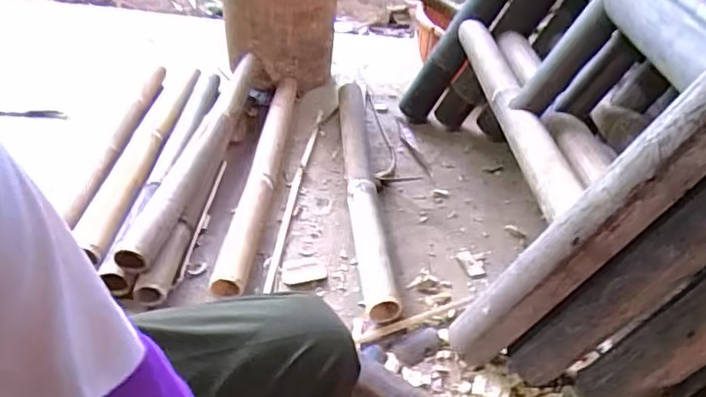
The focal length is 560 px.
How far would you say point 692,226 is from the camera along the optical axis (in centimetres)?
57.6

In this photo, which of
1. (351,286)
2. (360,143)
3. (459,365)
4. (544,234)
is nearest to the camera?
(544,234)

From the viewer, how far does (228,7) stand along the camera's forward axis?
1.135m

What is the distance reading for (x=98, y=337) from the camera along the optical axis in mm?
232

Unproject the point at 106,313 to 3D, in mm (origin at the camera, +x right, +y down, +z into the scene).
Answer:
(-105, 49, 238)

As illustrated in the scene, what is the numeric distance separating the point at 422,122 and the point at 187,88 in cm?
50.3

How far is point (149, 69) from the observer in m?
1.249

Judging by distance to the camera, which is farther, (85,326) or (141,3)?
(141,3)

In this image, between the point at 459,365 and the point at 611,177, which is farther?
the point at 459,365

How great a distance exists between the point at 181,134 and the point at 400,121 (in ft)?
1.483

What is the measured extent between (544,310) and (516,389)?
0.124 m

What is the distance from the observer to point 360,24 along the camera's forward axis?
6.930 ft

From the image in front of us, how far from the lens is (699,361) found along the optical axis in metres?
0.616

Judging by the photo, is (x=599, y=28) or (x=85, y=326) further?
(x=599, y=28)

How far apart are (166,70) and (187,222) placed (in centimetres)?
50.1

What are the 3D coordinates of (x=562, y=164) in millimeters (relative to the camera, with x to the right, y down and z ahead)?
(268, -43, 712)

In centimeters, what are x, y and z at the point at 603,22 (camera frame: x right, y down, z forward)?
(34.2, -24.0, 76.2)

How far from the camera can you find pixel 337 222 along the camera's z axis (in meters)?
0.961

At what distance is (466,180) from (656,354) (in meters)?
0.513

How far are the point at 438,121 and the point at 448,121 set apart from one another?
0.075 feet

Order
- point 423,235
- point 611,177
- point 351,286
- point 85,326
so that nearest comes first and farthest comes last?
point 85,326 < point 611,177 < point 351,286 < point 423,235

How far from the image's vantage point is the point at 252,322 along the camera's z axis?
459 mm

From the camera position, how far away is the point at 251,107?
119.1 cm
